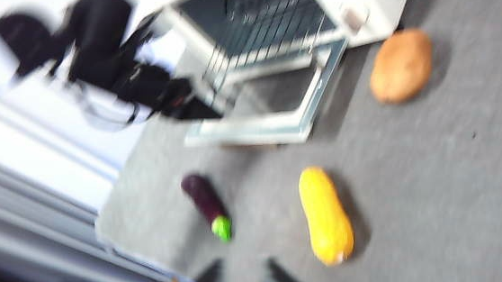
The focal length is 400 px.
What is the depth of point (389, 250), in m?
0.426
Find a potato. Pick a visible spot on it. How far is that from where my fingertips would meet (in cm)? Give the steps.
Where the fingertips would meet: pixel (247, 266), depth ≈ 13.4 cm
Potato: pixel (400, 66), depth ≈ 45.9 cm
Ahead = object depth - fingertip depth = 45.9 - 13.4 = 32.5 cm
Right of the fingertips ≈ 17.2 cm
Down from the fingertips ≈ -16.3 cm
Distance = √(ahead² + right² + down²) = √(32.5² + 17.2² + (-16.3)²) = 40.2 cm
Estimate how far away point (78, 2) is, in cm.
44.4
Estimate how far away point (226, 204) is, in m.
0.649
